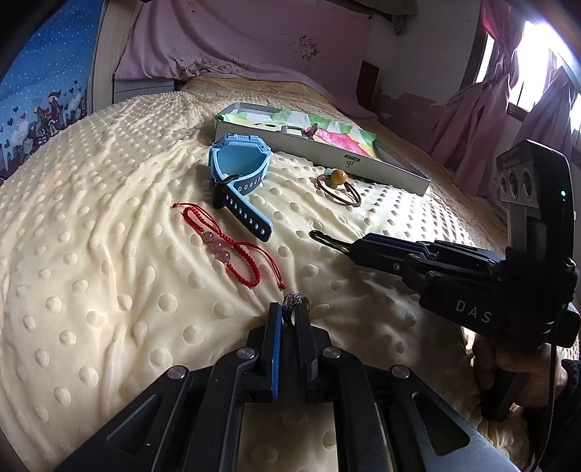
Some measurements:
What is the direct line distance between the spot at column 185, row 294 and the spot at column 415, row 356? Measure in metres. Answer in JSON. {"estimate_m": 0.138}
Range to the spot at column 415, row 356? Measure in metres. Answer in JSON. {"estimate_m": 0.108}
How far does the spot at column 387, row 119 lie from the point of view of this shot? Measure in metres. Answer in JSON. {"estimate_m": 1.385}
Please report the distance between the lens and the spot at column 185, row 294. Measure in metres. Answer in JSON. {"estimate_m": 0.108}
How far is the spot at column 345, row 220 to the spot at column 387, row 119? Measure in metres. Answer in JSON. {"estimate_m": 1.729}
